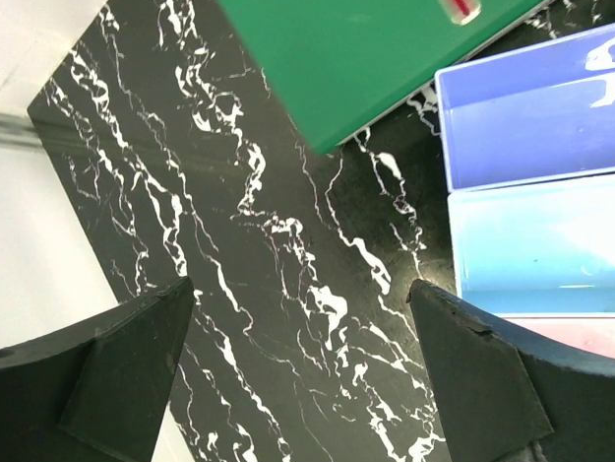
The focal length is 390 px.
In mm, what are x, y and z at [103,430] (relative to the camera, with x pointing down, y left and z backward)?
(45, 46, -85)

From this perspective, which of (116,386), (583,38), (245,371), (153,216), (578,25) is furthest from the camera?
(153,216)

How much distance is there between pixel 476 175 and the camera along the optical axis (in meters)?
0.283

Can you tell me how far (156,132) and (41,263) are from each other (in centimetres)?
20.3

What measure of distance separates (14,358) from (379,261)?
10.84 inches

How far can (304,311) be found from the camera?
1.149 ft

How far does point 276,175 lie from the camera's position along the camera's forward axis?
1.160 ft

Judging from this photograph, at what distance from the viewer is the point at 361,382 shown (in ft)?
1.088

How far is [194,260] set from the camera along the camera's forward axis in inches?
15.68

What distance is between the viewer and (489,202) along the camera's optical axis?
0.281 meters

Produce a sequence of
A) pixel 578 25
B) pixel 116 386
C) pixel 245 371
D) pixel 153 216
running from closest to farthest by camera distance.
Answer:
pixel 116 386
pixel 578 25
pixel 245 371
pixel 153 216

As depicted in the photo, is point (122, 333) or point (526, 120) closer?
point (122, 333)

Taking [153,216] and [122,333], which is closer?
[122,333]

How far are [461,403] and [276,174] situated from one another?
10.96 inches

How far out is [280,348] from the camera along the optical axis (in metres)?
0.362

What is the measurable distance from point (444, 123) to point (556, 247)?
4.93 inches

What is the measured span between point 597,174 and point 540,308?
8.3 centimetres

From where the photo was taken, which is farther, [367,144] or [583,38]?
[367,144]

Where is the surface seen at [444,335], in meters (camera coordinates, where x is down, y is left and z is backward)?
(0.032, -0.041, -0.115)

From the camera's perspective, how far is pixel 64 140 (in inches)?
18.52

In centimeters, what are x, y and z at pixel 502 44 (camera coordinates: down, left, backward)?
(-13.3, -13.9, -27.4)

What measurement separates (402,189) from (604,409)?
26.4 cm

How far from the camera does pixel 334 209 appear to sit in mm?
333
